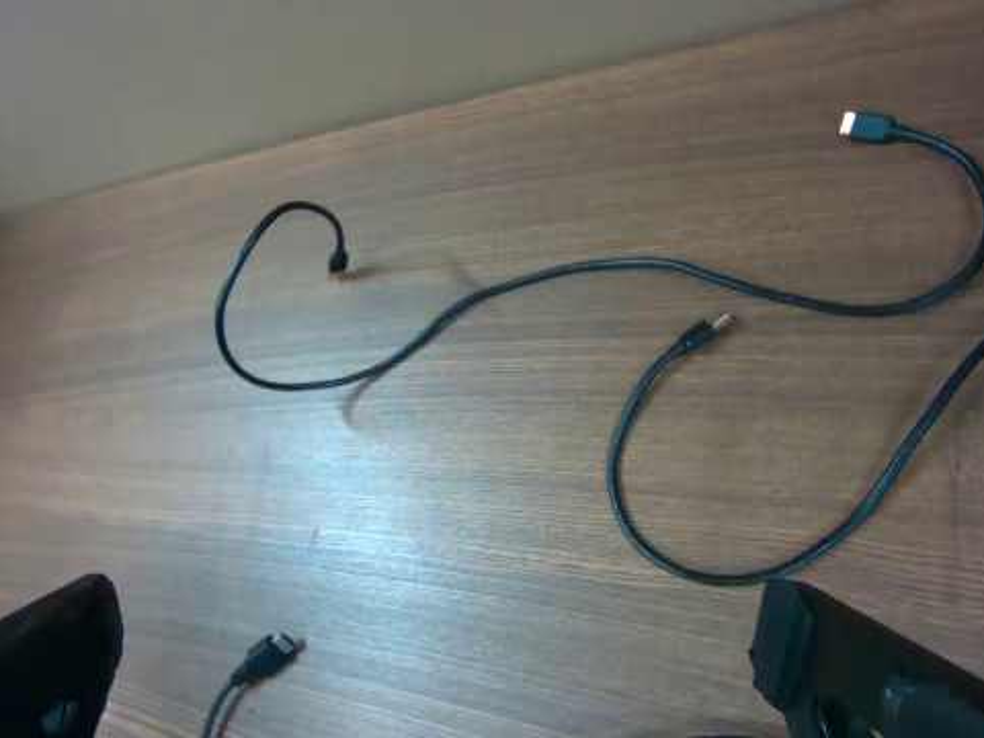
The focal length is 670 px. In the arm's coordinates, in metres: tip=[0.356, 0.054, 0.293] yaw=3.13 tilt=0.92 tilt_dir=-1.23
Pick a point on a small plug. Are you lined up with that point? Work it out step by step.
Small plug: pixel (870, 126)
Spot straight below the gripper: (687, 646)
Gap right in the picture ≈ 0.145 m
Gap up in the picture ≈ 0.291 m
Picture right, in the arm's axes = (cos(yaw), sin(yaw)) = (cos(3.13), sin(3.13)) = (-1.000, 0.012)
Picture up, in the arm's axes = (-sin(yaw), cos(yaw)) = (-0.012, -1.000)
Move = gap right × picture right + gap up × picture up = 0.145 × (-1.000, 0.012) + 0.291 × (-0.012, -1.000) = (-0.148, -0.289) m
Goal = tip + move = (0.356, 0.054) + (-0.148, -0.289) = (0.208, -0.235) m
Length of the move = √((-0.148)² + (-0.289)²) = 0.325 m
Lined up (within 0.02 m)? 0.325 ≥ 0.02, so no
